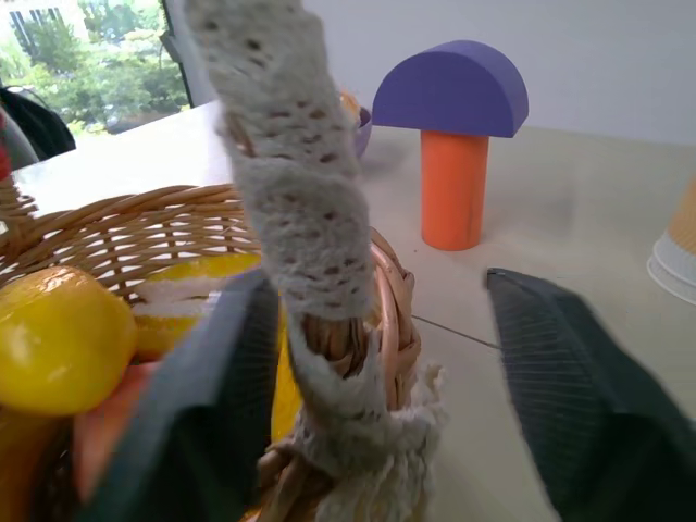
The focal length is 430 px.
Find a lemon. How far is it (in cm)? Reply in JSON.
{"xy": [66, 328], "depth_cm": 14.2}
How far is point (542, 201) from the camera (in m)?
0.385
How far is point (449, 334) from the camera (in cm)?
25.7
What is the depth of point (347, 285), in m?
0.068
